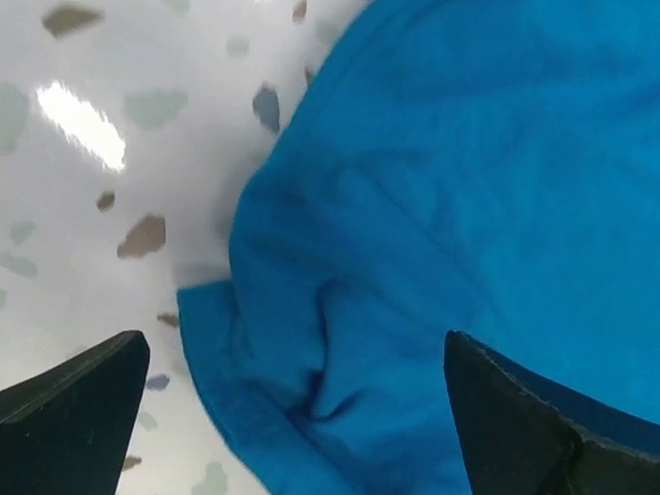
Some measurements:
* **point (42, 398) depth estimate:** 9 cm
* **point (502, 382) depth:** 10 cm
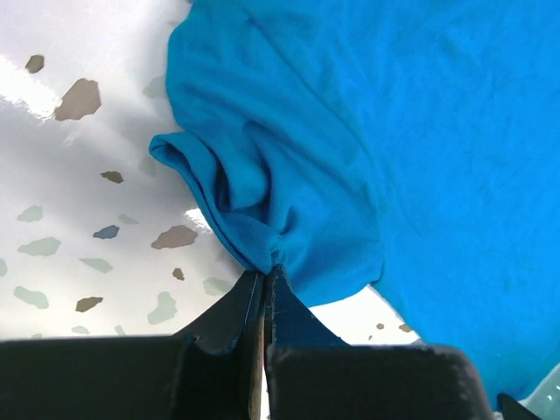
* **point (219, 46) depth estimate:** 14 cm
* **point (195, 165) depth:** 15 cm
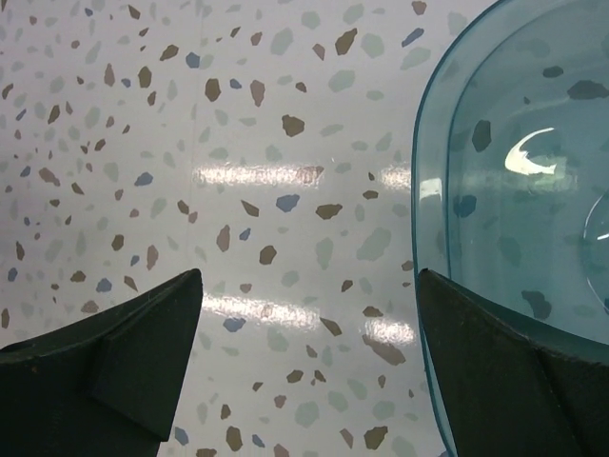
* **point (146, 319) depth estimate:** 10 cm
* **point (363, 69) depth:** 26 cm
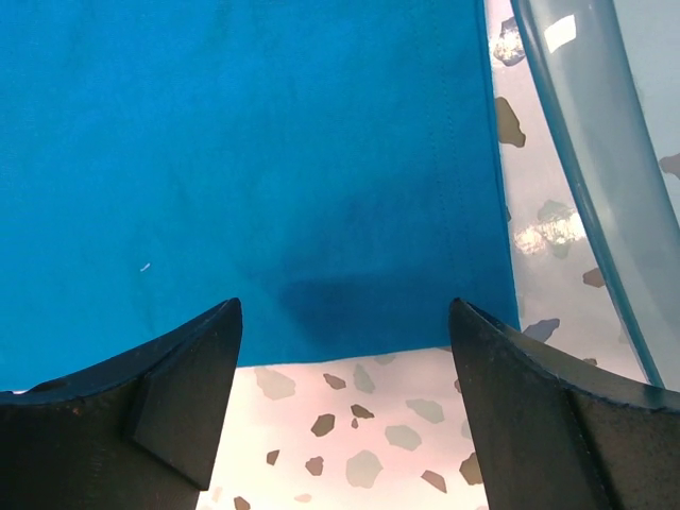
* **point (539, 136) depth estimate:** 14 cm
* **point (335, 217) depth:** 16 cm
